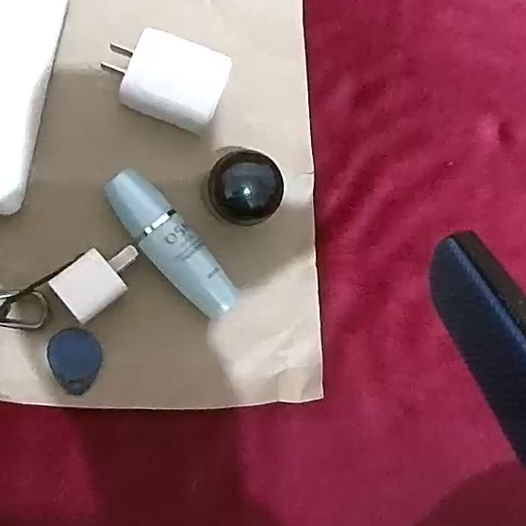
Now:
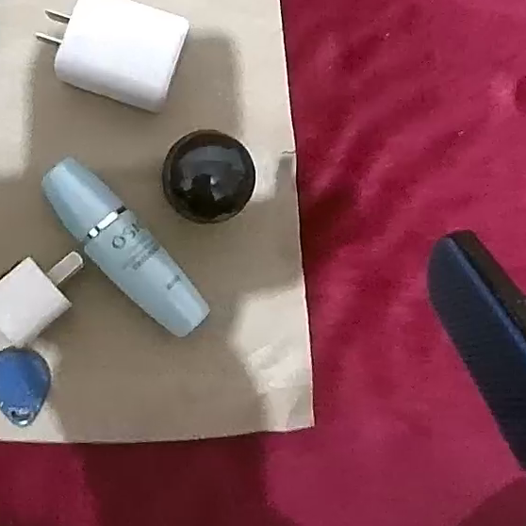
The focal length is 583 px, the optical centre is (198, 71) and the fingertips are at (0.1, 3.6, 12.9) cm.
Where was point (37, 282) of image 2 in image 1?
[99, 269]
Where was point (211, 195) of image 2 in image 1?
[247, 203]
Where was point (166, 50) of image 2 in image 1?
[213, 83]
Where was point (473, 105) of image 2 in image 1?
[462, 141]
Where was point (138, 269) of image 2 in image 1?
[185, 261]
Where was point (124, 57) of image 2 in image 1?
[177, 87]
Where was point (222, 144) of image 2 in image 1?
[257, 162]
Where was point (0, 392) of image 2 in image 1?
[59, 365]
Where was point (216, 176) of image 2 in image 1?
[251, 188]
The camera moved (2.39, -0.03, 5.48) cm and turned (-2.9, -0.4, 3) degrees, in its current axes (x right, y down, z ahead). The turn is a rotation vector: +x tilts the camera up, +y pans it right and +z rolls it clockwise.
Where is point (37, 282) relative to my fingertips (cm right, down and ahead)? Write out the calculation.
In image 1: (99, 269)
Lens distortion: too large to triangulate
Estimated depth ≈ 21.2 cm
Right of the camera ≈ -6.3 cm
Down from the camera ≈ 8.3 cm
From the fingertips = (right, down, depth) - fingertips = (-6.3, 8.3, 21.2) - (0.1, 3.6, 12.9) = (-6.4, 4.7, 8.3) cm
If I closed now, would that point be between the fingertips? no
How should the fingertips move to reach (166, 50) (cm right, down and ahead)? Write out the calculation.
In image 1: (213, 83)
Lens distortion: small
Corrected for the turn = (213, 83) rotated by (2.9, 0.4, -3) degrees = (217, 53)
Shift in x = 217 - 166 = 51 px
Pixels from centre = 217 - 198 = 19 px
Depth = (focal length * move right - pixels from centre * move ahead) / shift = (583 * 2.39 - 19 * 5.48) / 51 = (1393.37 - 104.12) / 51 = 1289.25 / 51 = 25.3 cm
Right of the camera = (x - centre x) * depth / focal length = (166 - 198) * 25.3 / 583 = -1.4 cm
Down from the camera = (y - centre y) * depth / focal length = (50 - 71) * 25.3 / 583 = -0.9 cm
From the fingertips = (right, down, depth) - fingertips = (-1.4, -0.9, 25.3) - (0.1, 3.6, 12.9) = (-1.5, -4.5, 12.4) cm
If I closed now, would that point be between the fingertips? no
